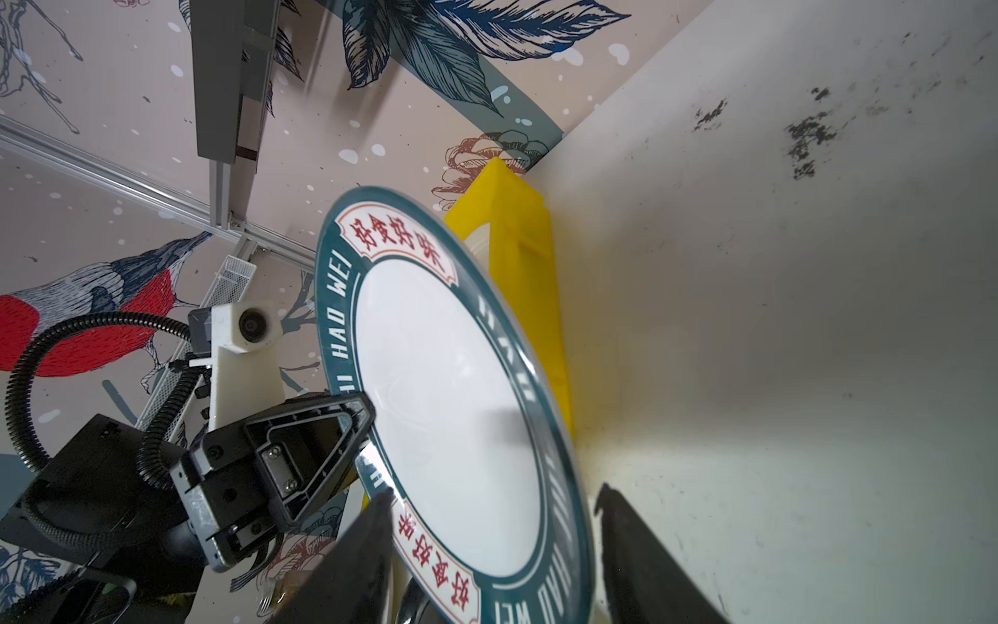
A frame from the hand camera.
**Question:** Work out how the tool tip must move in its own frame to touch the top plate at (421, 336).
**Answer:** 1.2 inches left, 0.3 inches up and 2.7 inches forward

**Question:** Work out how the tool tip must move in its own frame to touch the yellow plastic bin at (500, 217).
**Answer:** 0.3 inches right, 0.1 inches up and 11.9 inches forward

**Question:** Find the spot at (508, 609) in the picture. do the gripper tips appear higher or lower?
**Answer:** higher

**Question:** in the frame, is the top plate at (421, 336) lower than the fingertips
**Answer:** no

